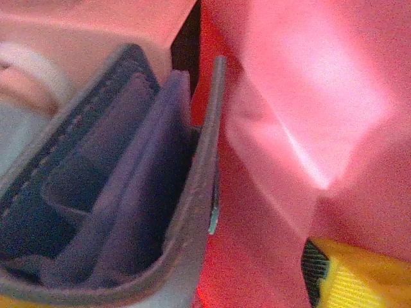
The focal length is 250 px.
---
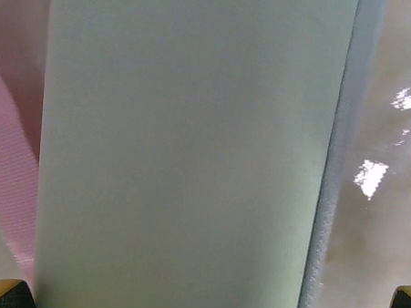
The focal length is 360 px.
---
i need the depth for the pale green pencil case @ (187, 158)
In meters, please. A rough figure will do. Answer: 0.08 m.
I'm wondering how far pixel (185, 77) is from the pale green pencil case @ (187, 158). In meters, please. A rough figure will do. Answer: 0.02 m.
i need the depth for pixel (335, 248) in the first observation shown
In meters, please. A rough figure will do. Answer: 0.08 m.
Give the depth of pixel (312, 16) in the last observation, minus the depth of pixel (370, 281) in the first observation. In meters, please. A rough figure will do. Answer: 0.02 m.
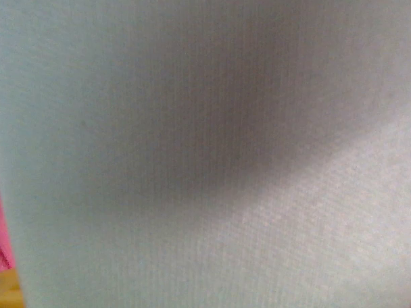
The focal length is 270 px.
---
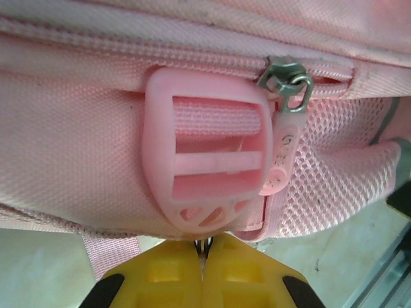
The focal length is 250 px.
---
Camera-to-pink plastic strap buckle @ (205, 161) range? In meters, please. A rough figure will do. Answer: 0.07 m.
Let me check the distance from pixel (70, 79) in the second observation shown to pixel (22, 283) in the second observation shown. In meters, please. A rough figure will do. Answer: 0.05 m.
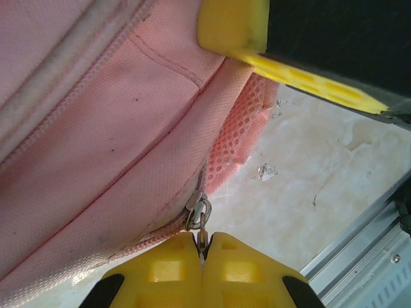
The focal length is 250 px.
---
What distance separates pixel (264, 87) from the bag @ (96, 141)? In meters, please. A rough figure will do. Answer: 0.07 m.
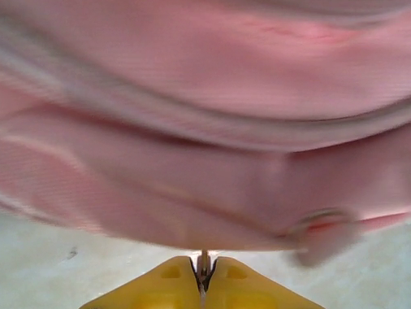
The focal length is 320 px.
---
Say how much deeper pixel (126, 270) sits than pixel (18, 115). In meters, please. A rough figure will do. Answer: 0.02 m.
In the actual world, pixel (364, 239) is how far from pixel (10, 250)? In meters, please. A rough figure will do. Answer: 0.21 m.
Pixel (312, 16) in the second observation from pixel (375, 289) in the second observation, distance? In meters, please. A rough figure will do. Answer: 0.10 m.
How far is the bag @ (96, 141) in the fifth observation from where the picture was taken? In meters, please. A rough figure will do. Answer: 0.08 m.
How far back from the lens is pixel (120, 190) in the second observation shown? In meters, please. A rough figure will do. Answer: 0.09 m.
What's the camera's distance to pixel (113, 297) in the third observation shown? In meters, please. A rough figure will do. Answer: 0.06 m.
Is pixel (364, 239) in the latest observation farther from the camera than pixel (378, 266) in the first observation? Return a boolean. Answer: True
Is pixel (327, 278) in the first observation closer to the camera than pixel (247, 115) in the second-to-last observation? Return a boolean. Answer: True
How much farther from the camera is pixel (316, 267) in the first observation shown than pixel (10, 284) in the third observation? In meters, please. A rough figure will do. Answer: 0.02 m.
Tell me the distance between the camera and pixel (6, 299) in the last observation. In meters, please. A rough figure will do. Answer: 0.15 m.
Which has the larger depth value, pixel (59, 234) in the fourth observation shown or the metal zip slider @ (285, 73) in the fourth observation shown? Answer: Pixel (59, 234) in the fourth observation shown.
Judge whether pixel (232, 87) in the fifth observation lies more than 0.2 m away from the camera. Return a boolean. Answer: False
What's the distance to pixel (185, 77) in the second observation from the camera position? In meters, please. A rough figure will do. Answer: 0.08 m.
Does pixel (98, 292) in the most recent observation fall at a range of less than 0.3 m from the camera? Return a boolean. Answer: True
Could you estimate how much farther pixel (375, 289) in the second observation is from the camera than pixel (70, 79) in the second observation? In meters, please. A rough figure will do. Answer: 0.04 m.
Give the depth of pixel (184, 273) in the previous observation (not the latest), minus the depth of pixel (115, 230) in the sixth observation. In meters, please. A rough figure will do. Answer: -0.09 m.
